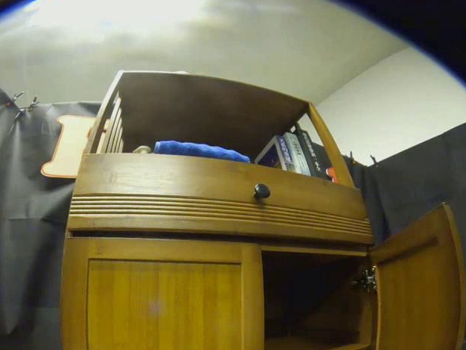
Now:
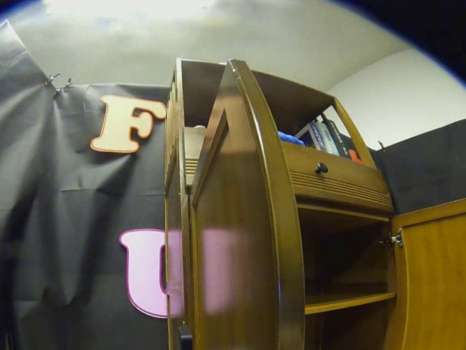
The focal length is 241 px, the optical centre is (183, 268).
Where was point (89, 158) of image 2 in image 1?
[40, 184]
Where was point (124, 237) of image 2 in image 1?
hidden
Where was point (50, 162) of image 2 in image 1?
[1, 189]
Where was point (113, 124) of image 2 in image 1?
[65, 147]
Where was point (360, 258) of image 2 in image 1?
[330, 299]
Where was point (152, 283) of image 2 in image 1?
hidden
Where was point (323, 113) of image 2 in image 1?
[297, 123]
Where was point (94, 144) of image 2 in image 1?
[44, 169]
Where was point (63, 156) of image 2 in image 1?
[16, 182]
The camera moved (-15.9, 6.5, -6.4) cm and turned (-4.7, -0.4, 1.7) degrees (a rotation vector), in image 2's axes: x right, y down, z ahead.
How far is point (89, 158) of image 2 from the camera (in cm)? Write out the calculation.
Same point in image 1: (40, 184)
Lens distortion: too large to triangulate
Depth ≈ 66.4 cm
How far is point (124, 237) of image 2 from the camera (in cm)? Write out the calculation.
Same point in image 1: hidden, so can't triangulate
Depth ≈ 70.3 cm
